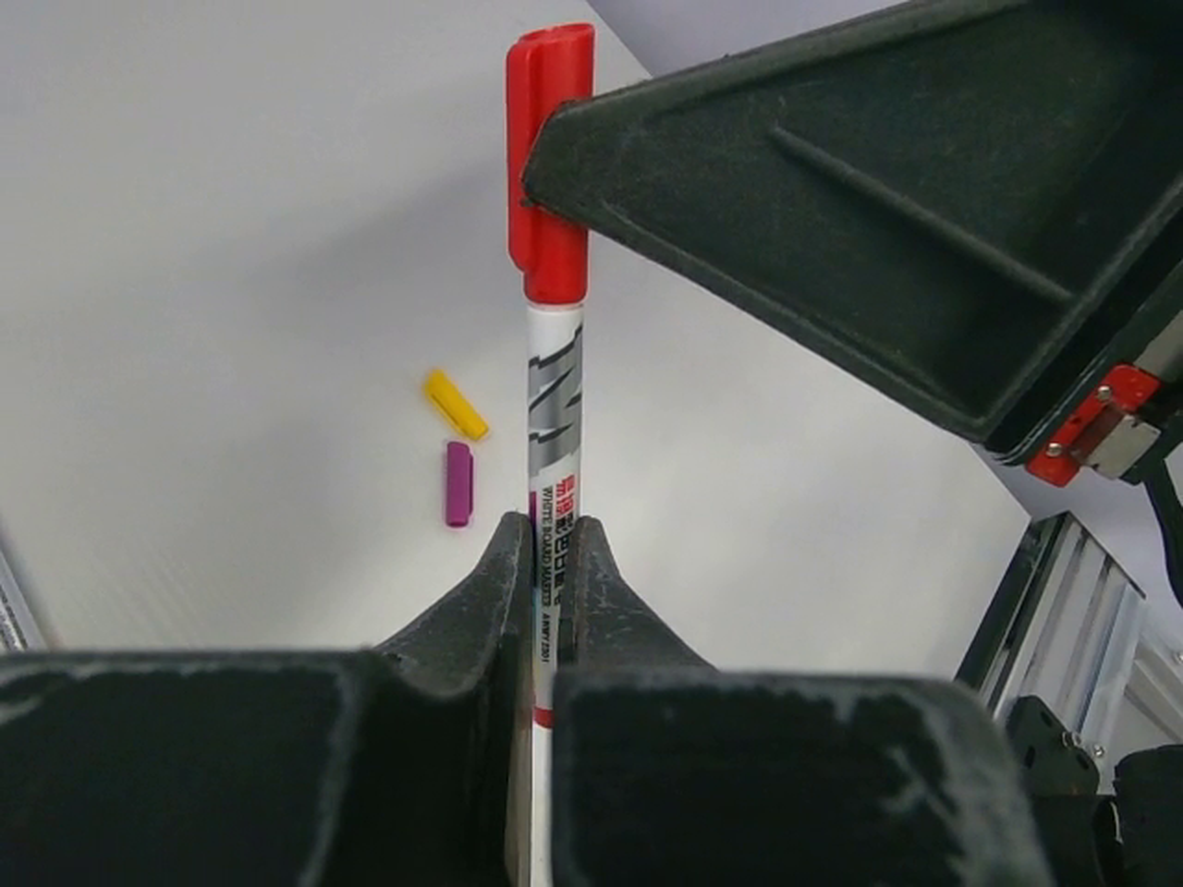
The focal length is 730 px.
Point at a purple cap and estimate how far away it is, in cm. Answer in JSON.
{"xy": [457, 462], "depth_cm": 35.5}
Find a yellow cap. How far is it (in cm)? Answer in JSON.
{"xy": [440, 388], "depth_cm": 36.9}
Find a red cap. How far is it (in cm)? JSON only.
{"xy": [548, 63], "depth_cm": 10.2}
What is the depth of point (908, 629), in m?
0.460
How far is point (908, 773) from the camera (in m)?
0.031
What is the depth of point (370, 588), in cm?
31.9
